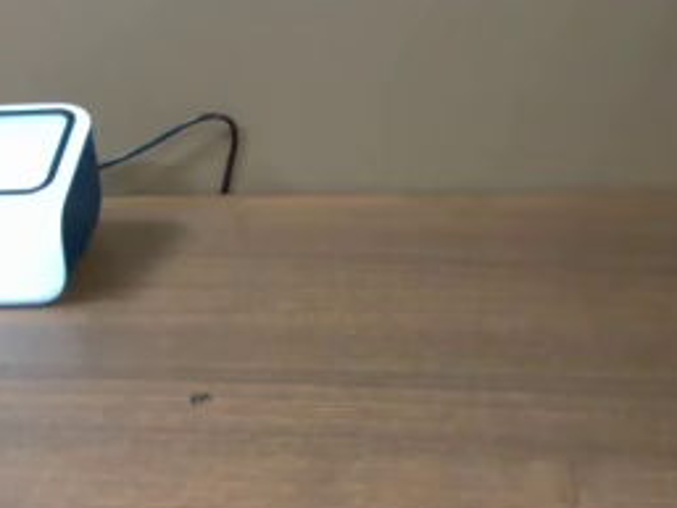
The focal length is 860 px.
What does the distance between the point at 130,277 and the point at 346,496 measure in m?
0.236

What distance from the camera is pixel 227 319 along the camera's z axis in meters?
0.486

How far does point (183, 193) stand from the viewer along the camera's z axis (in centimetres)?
65.3

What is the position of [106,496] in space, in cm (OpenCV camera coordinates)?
(-9.8, 10.2, 36.7)

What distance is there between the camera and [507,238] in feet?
1.833

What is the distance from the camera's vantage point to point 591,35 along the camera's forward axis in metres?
0.569

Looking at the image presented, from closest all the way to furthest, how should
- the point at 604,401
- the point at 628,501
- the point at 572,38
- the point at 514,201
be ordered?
the point at 628,501 → the point at 604,401 → the point at 572,38 → the point at 514,201

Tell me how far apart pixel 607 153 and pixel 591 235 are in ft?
0.276

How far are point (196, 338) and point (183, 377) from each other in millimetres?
36

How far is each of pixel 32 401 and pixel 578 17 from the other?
0.412 metres

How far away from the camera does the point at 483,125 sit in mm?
606

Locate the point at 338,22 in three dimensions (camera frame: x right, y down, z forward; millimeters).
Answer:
(0, -159, 579)

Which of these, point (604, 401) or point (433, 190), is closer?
point (604, 401)

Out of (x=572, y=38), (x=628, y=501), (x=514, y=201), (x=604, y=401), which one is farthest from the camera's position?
(x=514, y=201)

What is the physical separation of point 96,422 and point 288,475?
4.06 inches

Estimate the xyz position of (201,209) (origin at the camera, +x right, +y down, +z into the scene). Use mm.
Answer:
(-100, -33, 625)

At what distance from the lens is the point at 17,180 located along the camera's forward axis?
0.509 metres

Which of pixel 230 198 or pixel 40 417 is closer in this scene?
pixel 40 417

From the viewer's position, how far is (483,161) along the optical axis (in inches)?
24.41

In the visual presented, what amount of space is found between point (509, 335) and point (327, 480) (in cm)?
14.1

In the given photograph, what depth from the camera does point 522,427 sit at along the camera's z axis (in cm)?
39.3

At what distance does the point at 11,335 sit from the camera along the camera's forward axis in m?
0.484
